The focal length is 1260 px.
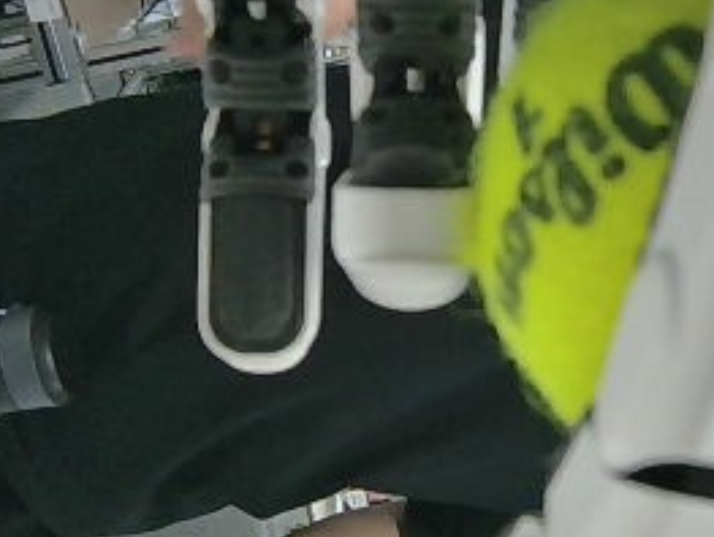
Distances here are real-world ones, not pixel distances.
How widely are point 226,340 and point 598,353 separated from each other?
11.2 centimetres

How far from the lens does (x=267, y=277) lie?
22.5 cm

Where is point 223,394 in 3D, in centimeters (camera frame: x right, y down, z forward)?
(-12.3, 11.8, 118.1)

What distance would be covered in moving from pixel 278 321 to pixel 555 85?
0.116 metres

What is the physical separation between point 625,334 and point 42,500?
1157 millimetres

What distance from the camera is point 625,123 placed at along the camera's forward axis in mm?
112

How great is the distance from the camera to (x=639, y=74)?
0.111 m

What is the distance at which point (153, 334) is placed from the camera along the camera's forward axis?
116.6 cm

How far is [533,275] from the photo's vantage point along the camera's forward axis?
13.7cm

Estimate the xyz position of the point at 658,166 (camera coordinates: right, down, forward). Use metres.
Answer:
(0.027, -0.009, 0.111)

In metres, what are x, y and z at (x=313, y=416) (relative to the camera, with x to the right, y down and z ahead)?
(-0.041, 0.141, 1.207)

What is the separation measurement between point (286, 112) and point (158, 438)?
0.997 meters

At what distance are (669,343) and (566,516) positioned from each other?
30 millimetres

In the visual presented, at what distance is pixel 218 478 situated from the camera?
1225 millimetres

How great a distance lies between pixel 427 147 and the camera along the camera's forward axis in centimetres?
19.7

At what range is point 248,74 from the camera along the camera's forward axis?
0.213 meters

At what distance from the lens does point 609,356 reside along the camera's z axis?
4.46 inches

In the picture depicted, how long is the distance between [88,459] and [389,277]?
1027 millimetres
